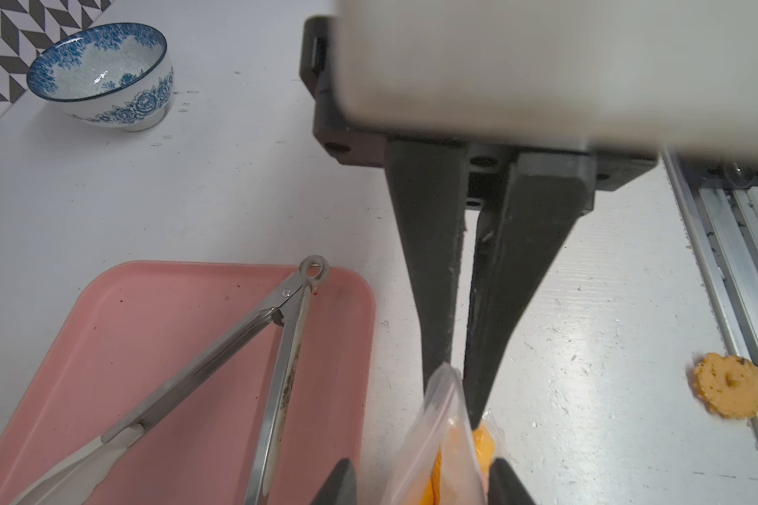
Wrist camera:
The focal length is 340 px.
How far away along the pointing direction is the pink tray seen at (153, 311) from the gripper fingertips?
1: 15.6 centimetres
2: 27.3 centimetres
1
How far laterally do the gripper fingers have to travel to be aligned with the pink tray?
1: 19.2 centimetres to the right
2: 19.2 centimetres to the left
2
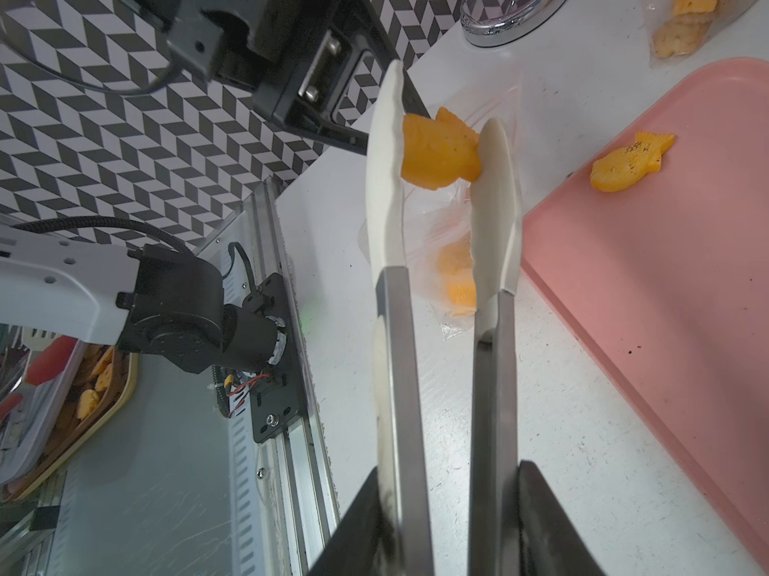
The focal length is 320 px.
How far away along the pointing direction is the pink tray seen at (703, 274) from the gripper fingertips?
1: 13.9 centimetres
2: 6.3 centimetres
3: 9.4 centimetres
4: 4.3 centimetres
1
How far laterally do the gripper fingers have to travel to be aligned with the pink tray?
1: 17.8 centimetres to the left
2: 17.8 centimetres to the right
2
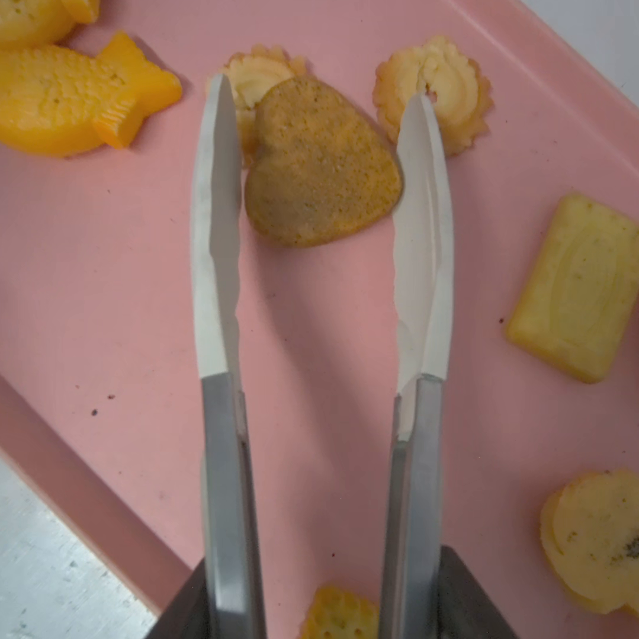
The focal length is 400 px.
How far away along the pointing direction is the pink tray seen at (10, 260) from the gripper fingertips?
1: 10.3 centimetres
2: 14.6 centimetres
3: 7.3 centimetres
3
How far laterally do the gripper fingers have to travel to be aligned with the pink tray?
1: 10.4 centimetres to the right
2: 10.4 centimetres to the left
2
